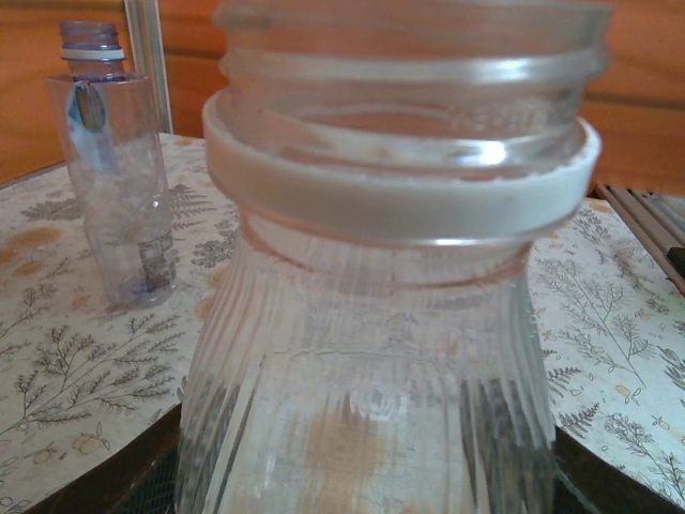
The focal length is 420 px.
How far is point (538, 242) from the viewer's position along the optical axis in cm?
44.5

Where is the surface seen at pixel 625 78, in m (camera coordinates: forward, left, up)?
(0.551, -0.377, 0.236)

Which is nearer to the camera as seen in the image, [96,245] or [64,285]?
[96,245]

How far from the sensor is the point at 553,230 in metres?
0.457

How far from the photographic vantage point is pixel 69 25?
0.224 metres

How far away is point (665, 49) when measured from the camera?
0.527m

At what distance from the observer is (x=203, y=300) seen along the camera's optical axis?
12.50 inches

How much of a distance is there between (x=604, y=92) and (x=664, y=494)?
0.528m

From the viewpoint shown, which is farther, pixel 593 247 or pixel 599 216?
pixel 599 216

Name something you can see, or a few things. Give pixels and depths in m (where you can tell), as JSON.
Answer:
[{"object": "table", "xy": [64, 365], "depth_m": 0.251}, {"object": "bluish bottle", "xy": [108, 172], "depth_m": 0.251}, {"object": "clear ribbed bottle", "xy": [391, 322]}]

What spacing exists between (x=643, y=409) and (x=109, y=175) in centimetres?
35.8

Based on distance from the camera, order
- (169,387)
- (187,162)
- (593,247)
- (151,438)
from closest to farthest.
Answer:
(151,438), (169,387), (593,247), (187,162)

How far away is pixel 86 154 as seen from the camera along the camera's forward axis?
24.5cm

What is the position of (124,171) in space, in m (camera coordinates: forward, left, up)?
(0.253, 0.133, 0.051)

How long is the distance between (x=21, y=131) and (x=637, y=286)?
720 mm

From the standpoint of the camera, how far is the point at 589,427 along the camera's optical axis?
0.790 feet

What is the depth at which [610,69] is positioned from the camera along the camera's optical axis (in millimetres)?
548

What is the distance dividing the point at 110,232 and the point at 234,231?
152 mm
